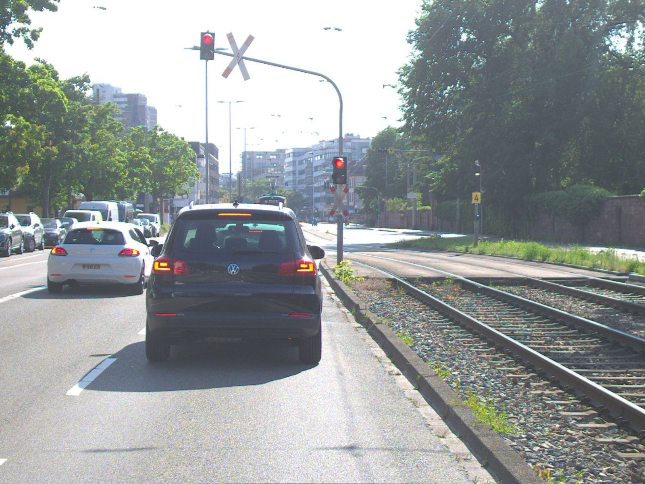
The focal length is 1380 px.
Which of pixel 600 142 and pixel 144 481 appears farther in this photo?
pixel 600 142

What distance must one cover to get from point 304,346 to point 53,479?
628 centimetres

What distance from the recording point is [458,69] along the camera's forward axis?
7975 centimetres

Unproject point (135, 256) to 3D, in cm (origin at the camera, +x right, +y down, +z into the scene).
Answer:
(-349, 27, 2571)

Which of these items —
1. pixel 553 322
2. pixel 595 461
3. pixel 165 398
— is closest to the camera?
pixel 595 461

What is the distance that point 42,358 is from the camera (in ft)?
46.6

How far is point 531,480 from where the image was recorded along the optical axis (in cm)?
770

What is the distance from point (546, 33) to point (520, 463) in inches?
2824

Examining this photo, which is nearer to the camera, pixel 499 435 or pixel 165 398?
pixel 499 435

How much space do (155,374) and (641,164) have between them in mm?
67461

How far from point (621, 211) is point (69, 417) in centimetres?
5060

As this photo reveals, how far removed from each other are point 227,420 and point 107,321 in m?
9.21

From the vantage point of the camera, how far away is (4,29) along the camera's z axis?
57.4m

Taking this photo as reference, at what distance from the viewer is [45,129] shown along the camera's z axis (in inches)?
2737

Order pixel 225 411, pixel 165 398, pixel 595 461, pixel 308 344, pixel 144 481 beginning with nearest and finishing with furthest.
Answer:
pixel 144 481
pixel 595 461
pixel 225 411
pixel 165 398
pixel 308 344

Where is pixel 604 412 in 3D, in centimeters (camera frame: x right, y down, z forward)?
(223, 134, 1098)

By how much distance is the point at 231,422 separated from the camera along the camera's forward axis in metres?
10.1

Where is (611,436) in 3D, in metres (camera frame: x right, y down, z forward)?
(2.07, 1.38, 9.91)

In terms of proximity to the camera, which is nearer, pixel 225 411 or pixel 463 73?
pixel 225 411

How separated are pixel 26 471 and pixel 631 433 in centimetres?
442

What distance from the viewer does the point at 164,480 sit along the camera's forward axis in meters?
7.83

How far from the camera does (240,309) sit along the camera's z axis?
13517 mm

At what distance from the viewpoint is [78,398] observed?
11327 mm
